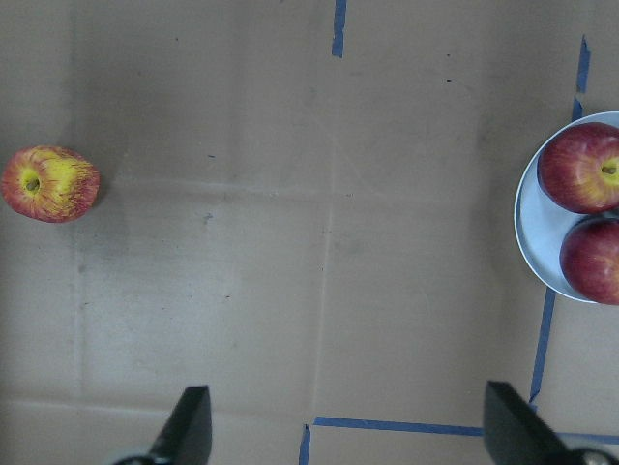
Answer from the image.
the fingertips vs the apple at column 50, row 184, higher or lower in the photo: lower
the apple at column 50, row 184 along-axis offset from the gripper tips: 21.6 centimeters
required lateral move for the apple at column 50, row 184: left
